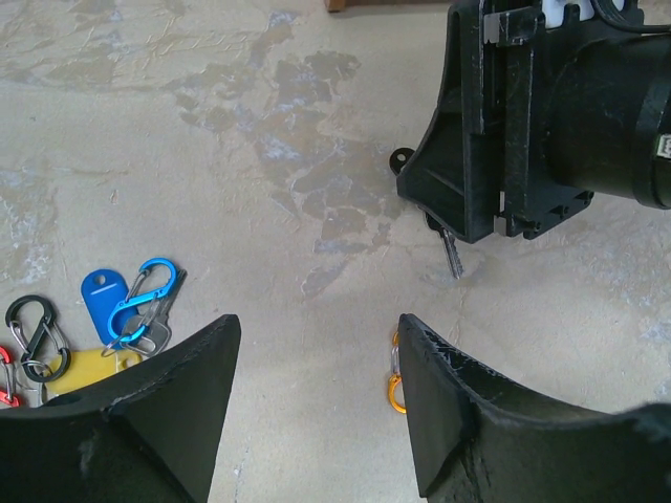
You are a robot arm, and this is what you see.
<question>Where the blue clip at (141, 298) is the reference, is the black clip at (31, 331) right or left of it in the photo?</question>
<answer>left</answer>
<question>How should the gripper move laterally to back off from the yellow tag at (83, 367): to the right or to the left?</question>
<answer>right</answer>
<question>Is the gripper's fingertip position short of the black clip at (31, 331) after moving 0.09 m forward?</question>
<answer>no</answer>
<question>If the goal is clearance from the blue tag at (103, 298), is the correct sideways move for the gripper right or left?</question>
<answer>right</answer>
